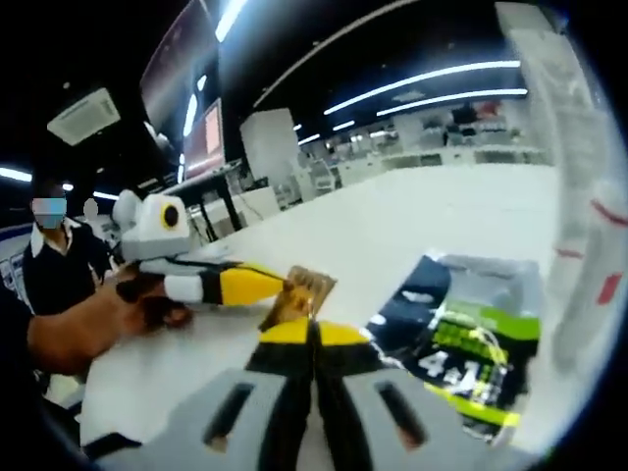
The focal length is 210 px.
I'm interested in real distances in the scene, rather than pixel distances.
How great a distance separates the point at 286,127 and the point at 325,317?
5070 mm

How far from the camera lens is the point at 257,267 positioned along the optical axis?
0.18 m

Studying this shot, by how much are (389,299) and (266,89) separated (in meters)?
4.43

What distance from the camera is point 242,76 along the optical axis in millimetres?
2568

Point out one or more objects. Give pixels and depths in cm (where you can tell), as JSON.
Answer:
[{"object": "green label", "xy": [469, 345], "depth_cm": 7.8}, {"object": "clear bottle", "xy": [579, 235]}]

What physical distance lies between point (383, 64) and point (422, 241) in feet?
14.29

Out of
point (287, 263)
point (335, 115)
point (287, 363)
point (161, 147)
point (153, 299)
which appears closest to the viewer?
point (287, 363)

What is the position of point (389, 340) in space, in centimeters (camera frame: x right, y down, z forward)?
(4.7, 6.7, 10.9)

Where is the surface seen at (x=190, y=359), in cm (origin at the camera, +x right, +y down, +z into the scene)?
(-10.4, 10.9, 12.8)

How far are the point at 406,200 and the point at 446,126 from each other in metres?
4.76

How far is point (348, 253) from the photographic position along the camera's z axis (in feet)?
0.80

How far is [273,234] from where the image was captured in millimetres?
413

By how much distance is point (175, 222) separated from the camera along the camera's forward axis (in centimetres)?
18.6

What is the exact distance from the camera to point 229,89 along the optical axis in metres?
2.85

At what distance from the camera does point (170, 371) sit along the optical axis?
113 mm

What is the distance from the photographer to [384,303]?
0.14 metres

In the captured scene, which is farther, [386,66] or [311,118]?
[311,118]
